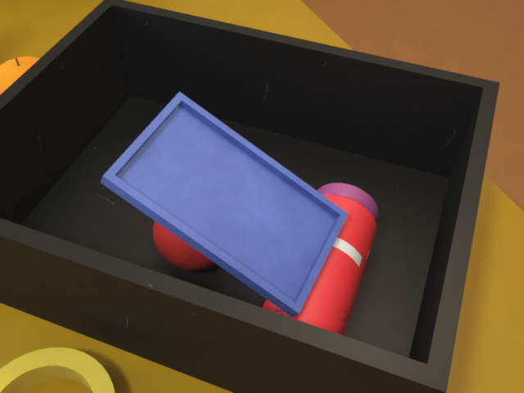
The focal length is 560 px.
Which of the tray @ (229, 202) and the surface at (231, 93) is at the greater distance from the camera?
=> The surface at (231, 93).
What's the z-distance of the surface at (490, 225) from the camera in cm?
=> About 54.5 centimeters.
What's the camera depth reading for the surface at (335, 225) in cm?
=> About 44.1 centimeters.
Which is further into the scene, the surface at (182, 120) or the surface at (245, 318)?
=> The surface at (182, 120).
